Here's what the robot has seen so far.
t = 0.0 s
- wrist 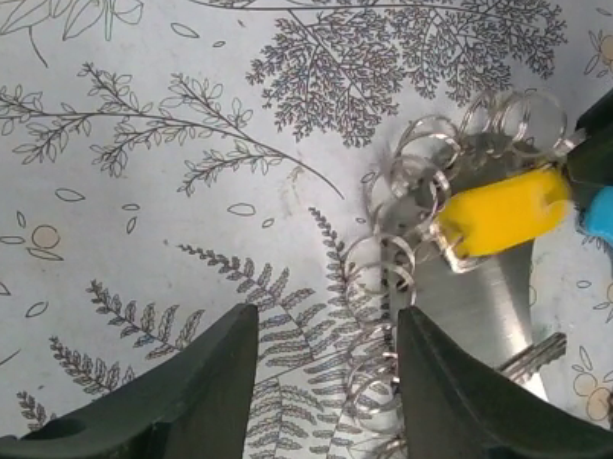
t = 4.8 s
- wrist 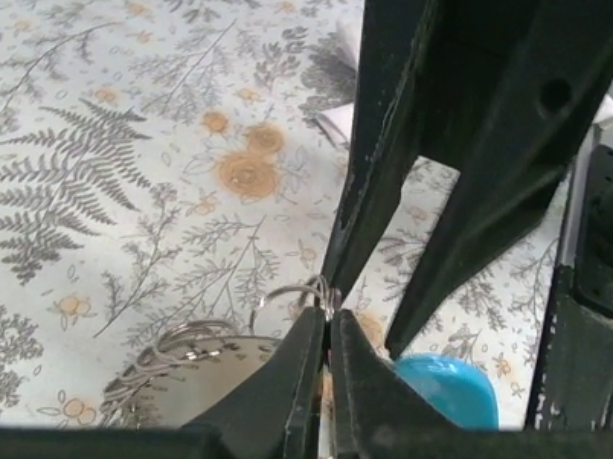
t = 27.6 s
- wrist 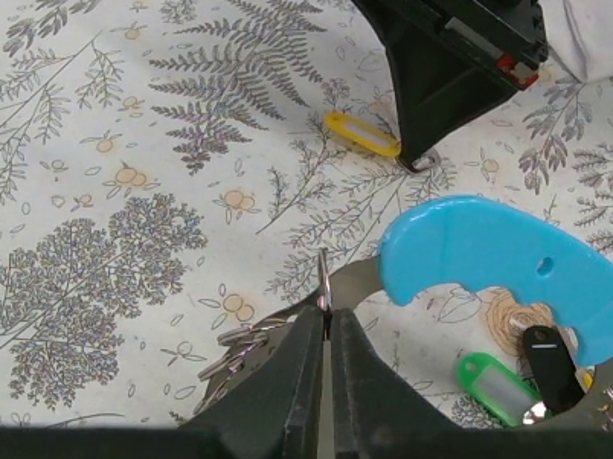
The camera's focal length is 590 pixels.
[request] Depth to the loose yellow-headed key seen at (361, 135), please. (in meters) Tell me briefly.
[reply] I'd say 0.336 m.
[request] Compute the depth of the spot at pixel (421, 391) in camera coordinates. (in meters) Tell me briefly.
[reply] It's roughly 0.273 m from the lens.
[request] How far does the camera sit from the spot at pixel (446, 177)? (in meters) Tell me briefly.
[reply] I'd say 0.336 m.
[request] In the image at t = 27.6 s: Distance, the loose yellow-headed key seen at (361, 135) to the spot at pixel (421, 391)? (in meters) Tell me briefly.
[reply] About 0.145 m apart.
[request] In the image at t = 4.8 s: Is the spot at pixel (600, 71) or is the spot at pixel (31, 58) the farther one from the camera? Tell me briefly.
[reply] Farther: the spot at pixel (31, 58)
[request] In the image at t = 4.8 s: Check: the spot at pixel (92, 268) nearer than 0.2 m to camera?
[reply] no
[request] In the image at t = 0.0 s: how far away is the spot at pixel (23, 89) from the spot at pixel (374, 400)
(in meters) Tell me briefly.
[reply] Somewhere around 0.145 m.
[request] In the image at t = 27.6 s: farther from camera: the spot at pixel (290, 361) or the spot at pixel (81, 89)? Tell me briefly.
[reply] The spot at pixel (81, 89) is deeper.
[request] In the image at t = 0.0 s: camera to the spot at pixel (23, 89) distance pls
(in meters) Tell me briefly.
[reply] Depth: 0.180 m.
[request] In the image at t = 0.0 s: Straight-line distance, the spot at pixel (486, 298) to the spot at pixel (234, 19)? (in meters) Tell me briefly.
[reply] Looks like 0.126 m.
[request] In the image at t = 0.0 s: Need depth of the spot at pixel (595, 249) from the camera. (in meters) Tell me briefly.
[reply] Its depth is about 0.214 m.
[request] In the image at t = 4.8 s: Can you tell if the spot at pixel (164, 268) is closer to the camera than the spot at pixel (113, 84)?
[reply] yes
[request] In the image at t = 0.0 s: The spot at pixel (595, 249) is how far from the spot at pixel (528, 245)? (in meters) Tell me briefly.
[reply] approx 0.029 m
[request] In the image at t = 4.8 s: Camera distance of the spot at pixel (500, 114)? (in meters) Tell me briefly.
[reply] The camera is 0.147 m from the spot at pixel (500, 114).
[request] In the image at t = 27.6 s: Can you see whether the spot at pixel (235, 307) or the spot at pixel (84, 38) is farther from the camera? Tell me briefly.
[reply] I think the spot at pixel (84, 38).
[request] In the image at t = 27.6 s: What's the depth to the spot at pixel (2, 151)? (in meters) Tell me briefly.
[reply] Around 0.328 m.
